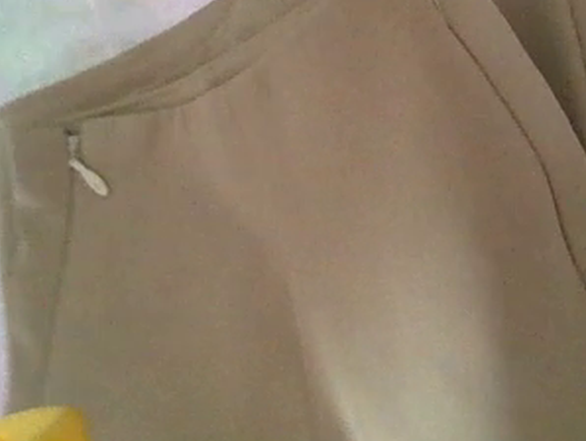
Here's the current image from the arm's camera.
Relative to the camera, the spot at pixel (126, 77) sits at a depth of 24 centimeters.
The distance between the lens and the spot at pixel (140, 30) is 26 centimeters.
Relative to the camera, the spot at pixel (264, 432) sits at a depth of 19 centimeters.
